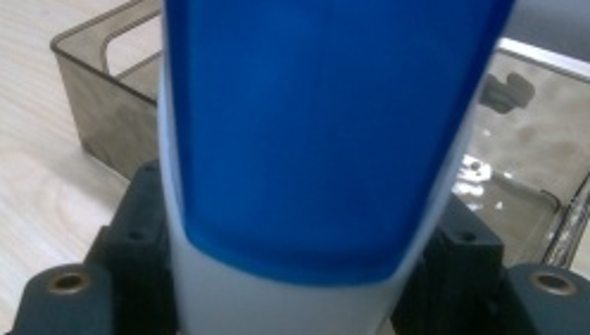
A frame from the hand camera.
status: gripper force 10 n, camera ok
quick q: the spot at pixel (193,319) under 10 centimeters from the cam? Yes or no? -> Yes.
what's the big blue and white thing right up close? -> it looks like a plastic bottle or tube, though only part of it is in view.
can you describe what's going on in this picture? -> a large blue and white container fills the middle of the view, with dark gripper parts on either side of it. behind it there are see-through, smoky-tinted bins on a pale wood-look surface.
Need to know the nearer one: the spot at pixel (132,84) or the spot at pixel (198,281). -> spot at pixel (198,281)
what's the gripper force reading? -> it's 10 n.
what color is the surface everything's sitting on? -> it's a pale, light wood color.
What's the depth of the spot at pixel (93,46) in this frame? (Unit: centimetres) Round it. Digits only. -> 29
In this picture, how far from the camera is the tube at (322,148)? (Unit: centimetres) Round it. Digits only. -> 5
